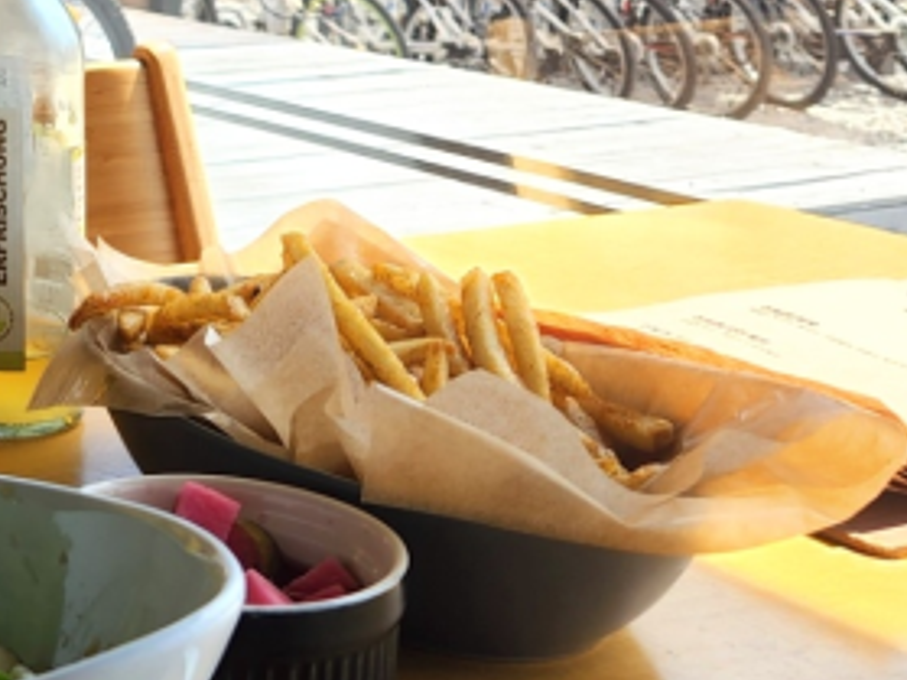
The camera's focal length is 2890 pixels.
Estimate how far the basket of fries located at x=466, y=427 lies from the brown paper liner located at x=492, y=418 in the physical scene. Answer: 2.5cm.
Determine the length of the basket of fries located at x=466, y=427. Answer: 27.6cm.
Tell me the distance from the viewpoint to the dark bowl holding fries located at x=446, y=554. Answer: 96.2cm.
